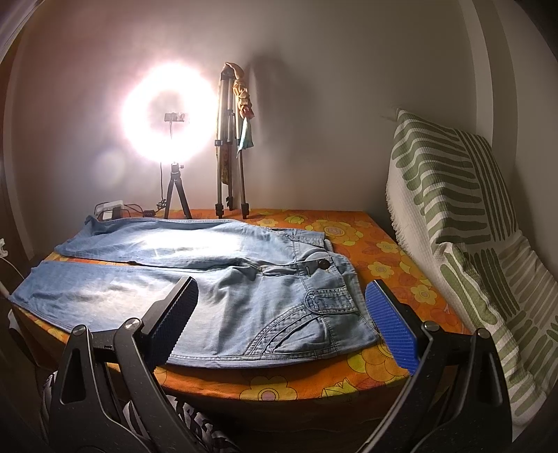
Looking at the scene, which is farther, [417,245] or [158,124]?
[158,124]

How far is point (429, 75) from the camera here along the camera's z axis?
557 mm

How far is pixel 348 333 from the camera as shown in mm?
282

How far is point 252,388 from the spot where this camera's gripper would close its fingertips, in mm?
187

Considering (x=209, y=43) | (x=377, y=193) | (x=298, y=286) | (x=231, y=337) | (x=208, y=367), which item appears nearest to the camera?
(x=208, y=367)

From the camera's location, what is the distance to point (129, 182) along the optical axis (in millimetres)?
693

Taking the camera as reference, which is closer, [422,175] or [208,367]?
[208,367]

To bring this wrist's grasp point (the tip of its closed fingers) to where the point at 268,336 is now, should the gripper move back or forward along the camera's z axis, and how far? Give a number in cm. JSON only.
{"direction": "forward", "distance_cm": 14.1}

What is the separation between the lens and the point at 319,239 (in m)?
0.54

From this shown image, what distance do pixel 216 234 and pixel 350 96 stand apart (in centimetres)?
61.5

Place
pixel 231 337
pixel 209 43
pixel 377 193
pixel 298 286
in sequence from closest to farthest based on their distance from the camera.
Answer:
pixel 231 337
pixel 298 286
pixel 209 43
pixel 377 193

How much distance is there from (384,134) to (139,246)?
0.85 metres

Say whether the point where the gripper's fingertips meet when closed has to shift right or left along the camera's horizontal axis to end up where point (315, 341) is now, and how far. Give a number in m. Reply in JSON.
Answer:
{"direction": "right", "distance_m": 0.047}

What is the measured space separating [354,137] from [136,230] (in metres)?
0.77

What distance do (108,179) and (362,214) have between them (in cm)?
102.0

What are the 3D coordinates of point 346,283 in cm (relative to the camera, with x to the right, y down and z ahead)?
(12.4, 11.4, 37.4)

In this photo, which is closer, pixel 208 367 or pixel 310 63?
pixel 208 367

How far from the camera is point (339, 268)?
0.41 meters

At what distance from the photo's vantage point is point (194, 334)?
0.27m

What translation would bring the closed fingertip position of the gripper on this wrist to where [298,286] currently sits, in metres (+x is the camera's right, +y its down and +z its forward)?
(0.033, 0.078, 0.235)

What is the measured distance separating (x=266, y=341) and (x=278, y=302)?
0.256ft

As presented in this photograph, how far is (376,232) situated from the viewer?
630mm

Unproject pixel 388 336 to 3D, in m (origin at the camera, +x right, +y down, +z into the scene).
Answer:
(0.050, 0.053, 0.080)

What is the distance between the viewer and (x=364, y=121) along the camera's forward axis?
0.66 meters

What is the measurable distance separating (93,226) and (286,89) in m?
0.81

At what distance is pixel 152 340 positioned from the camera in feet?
0.20

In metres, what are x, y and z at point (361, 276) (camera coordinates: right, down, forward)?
(0.176, 0.119, 0.429)
